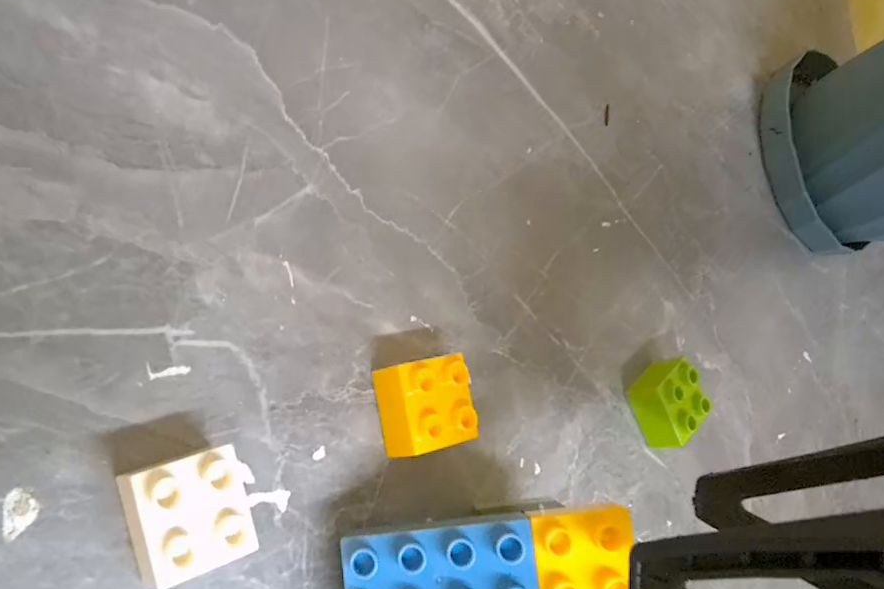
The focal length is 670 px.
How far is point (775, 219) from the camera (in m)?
0.45
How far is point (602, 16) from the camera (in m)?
0.37
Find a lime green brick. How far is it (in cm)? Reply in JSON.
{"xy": [672, 406], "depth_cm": 32.6}
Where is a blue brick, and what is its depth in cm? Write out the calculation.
Position in the image: (445, 577)
Opposite edges: (345, 586), (535, 568)
Size in pixels = sqrt((535 - 345)**2 + (586 - 568)**2) = 191 px
True size ~ 6.3 cm
Depth = focal length * true size / size in pixels = 670 * 6.3 / 191 = 22.1 cm
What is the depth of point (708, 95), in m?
0.42
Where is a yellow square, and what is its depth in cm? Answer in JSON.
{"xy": [585, 539], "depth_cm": 22.9}
